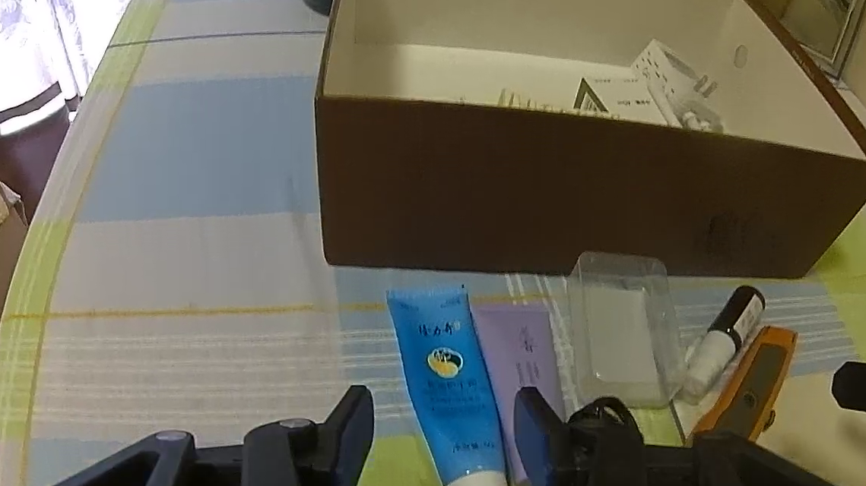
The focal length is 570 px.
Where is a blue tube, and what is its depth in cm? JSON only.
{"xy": [436, 339], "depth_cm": 29.7}
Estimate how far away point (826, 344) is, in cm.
33.1
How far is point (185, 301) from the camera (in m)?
0.293
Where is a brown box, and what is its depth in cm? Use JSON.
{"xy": [445, 20], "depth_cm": 45.3}
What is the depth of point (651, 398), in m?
0.288
